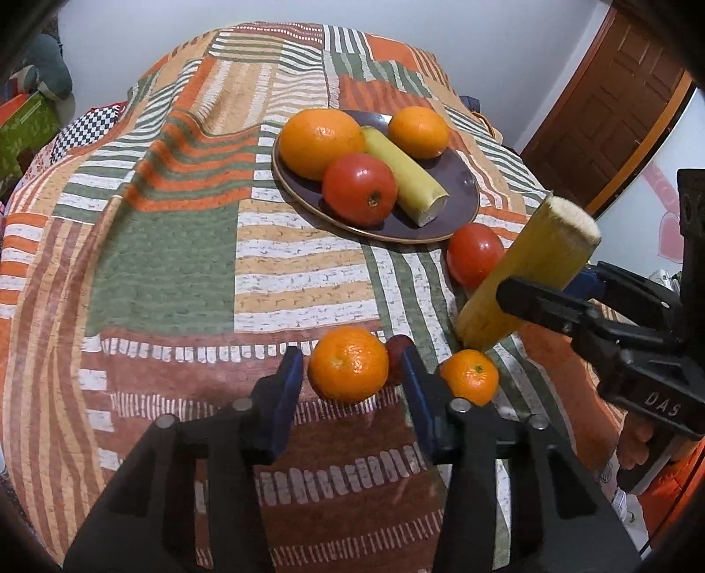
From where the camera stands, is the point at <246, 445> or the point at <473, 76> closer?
point at <246, 445>
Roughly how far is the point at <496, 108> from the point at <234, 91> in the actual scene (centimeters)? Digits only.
192.7
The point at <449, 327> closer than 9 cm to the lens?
no
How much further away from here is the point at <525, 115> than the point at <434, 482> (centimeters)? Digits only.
139.0
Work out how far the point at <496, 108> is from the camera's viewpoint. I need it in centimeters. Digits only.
142.1
